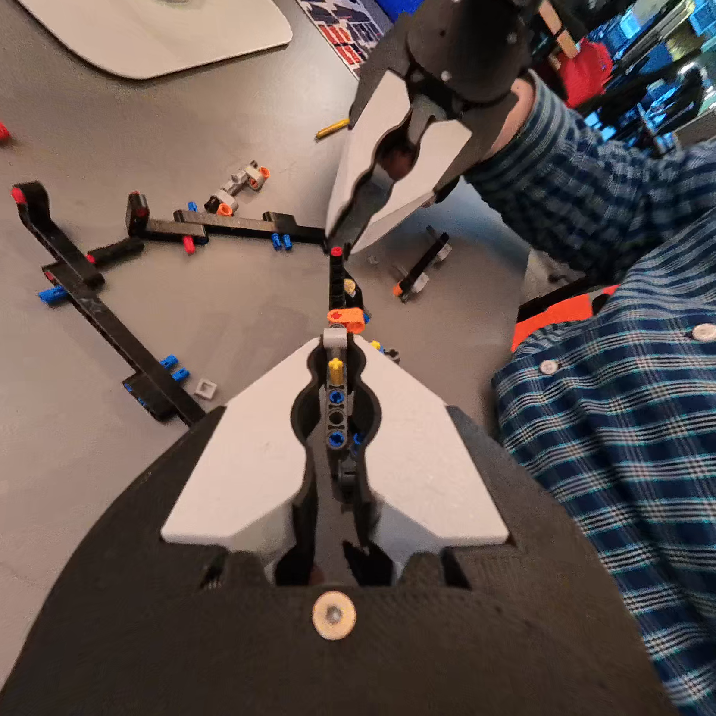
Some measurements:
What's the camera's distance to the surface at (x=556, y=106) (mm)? I'd estimate 315 mm.
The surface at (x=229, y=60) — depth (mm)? Somewhere near 267 mm.
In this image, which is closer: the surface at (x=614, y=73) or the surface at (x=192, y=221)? The surface at (x=192, y=221) is closer.
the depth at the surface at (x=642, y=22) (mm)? About 4127 mm from the camera.
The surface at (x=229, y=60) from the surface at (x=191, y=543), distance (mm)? Estimated: 337 mm.
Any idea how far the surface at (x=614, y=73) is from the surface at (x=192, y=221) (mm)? roughly 3065 mm
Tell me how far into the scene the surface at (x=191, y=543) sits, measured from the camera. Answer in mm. The depth is 59 mm.
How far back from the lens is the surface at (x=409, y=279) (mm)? It's about 279 mm away.
